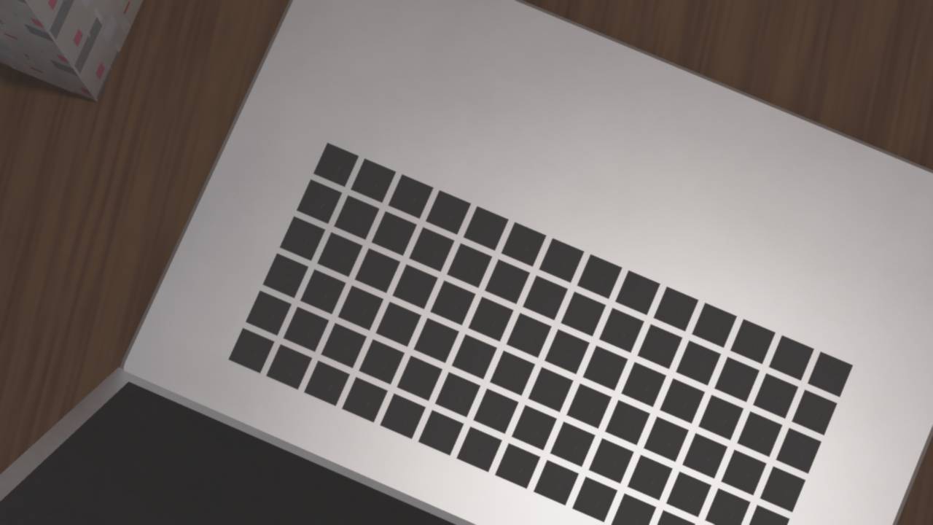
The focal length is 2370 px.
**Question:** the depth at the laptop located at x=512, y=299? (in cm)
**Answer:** 109.0 centimetres

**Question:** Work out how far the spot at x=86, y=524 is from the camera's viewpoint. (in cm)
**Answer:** 94.7 centimetres

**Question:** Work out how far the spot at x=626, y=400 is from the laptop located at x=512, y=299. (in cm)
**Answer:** 7.0 centimetres

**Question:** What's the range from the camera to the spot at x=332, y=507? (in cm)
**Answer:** 103.7 centimetres

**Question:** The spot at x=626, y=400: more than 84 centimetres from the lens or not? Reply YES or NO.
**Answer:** YES

